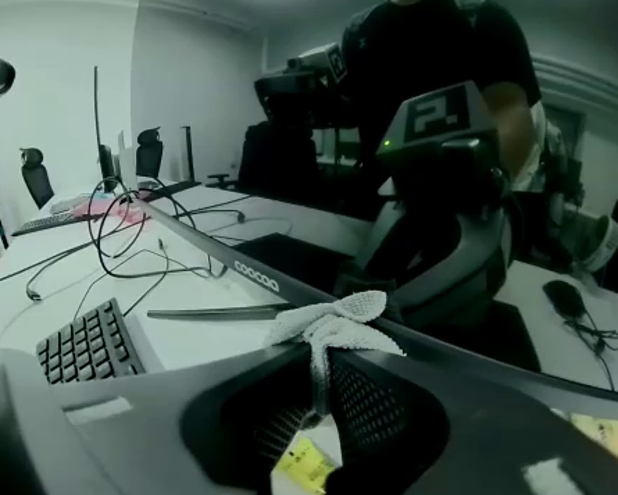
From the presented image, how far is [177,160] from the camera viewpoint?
8.422ft

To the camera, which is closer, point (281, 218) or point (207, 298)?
point (207, 298)

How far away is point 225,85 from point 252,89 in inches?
20.68

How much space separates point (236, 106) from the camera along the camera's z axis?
2.99 meters

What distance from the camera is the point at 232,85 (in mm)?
2778

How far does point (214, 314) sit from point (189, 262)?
17.1cm

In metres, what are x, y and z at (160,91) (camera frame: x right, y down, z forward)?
(-1.972, -2.002, 2.024)

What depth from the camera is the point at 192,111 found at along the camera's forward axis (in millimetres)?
2491

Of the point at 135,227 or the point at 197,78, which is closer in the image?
the point at 135,227

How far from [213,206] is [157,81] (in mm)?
2866

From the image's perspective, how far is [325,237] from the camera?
457mm

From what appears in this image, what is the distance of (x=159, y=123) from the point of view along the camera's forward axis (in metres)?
2.19

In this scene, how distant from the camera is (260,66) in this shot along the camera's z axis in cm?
285.1

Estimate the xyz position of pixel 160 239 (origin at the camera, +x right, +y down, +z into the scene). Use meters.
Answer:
(-0.331, -0.015, 0.417)

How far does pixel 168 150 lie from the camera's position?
243.0 centimetres

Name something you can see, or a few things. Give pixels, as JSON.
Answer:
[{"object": "white cloth", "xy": [335, 314]}]

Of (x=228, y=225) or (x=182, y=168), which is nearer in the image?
(x=228, y=225)

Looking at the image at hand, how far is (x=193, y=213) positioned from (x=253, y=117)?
3480 mm
